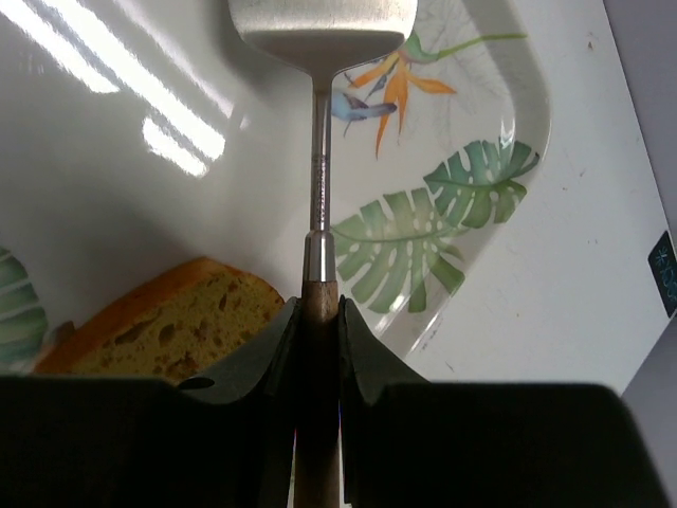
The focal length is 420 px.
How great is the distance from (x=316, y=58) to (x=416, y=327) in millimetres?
150

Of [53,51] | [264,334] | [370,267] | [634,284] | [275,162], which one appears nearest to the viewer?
[264,334]

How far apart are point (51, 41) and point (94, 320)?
0.09 m

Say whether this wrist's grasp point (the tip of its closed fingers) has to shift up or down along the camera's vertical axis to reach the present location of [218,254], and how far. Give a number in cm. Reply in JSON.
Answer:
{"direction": "up", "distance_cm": 1.9}

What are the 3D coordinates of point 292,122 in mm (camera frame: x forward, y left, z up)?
(172, 19, 57)

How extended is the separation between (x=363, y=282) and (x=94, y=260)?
0.397 feet

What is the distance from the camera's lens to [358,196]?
0.20 m

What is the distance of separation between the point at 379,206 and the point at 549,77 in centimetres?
14.1

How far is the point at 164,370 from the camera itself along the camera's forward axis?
0.492 feet

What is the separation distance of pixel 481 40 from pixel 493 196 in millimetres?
83

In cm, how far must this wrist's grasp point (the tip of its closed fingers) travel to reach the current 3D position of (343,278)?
6.0

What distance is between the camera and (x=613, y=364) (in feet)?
1.28

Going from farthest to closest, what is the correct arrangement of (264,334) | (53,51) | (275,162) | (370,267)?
(370,267) > (275,162) > (53,51) > (264,334)

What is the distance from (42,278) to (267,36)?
0.11m

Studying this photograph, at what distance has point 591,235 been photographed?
314 mm

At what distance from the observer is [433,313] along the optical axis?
0.23 m

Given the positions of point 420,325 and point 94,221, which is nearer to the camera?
point 94,221

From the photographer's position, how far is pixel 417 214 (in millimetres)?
220

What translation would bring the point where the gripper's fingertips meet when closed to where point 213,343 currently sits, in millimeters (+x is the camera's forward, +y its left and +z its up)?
(7, 41, -15)

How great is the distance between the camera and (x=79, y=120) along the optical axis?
0.14 m

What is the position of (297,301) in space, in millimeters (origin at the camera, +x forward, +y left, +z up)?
(137, 14, -13)

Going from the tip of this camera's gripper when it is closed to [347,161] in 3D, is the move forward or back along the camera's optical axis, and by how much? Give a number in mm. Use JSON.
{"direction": "forward", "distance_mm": 41}

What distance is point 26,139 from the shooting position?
0.432 ft

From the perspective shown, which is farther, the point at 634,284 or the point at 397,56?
the point at 634,284

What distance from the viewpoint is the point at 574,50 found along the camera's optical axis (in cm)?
25.2

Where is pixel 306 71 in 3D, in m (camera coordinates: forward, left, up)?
(0.131, 0.010, 0.060)

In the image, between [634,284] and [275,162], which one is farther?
[634,284]
